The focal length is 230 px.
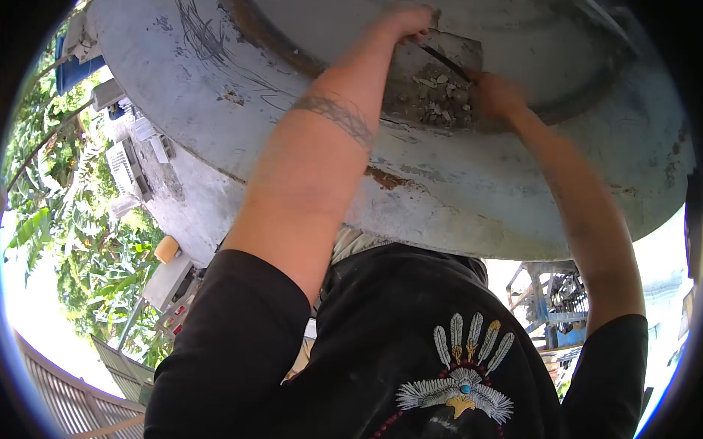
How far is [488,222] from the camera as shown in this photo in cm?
28.7

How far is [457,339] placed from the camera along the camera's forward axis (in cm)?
15.4

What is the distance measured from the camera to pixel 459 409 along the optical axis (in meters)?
0.10

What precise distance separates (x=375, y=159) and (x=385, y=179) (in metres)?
0.06

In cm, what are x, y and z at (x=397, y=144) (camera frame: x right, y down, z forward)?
(9.6, -15.7, 45.7)

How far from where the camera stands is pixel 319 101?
0.17 m

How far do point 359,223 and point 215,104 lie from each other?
0.30m

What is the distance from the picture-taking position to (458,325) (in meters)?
0.16

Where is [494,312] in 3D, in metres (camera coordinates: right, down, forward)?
(0.122, 0.078, 0.157)

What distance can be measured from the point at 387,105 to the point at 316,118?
522 mm

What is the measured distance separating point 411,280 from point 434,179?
0.18m

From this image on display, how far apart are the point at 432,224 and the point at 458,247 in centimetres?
4.7

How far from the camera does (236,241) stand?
0.474 feet

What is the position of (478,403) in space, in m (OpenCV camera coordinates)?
(0.087, 0.123, 0.100)

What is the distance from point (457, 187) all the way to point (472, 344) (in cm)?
26.3

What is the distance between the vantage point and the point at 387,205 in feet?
0.99

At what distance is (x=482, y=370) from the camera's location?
0.13m

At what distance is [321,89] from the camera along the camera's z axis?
175 mm
